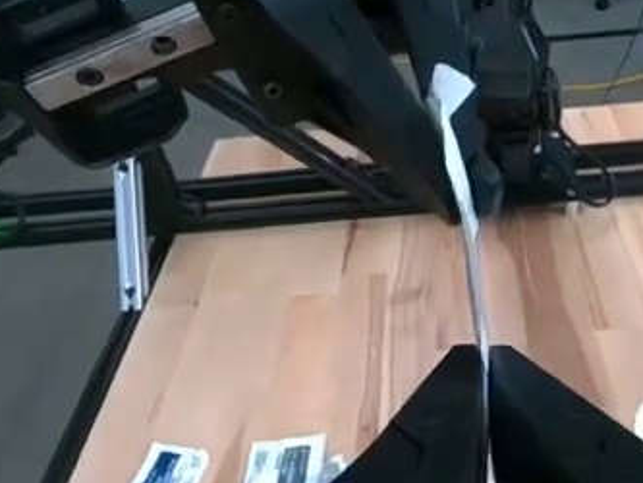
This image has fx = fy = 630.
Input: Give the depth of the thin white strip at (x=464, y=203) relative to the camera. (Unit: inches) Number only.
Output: 4.9
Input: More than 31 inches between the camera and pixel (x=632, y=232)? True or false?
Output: false
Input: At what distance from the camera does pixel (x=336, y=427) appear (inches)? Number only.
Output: 18.4
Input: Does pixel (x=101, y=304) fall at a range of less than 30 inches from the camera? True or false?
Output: true
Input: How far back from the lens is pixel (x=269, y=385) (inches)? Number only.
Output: 20.2
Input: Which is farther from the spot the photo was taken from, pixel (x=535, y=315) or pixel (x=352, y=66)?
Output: pixel (x=535, y=315)
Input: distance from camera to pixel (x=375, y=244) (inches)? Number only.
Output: 24.4
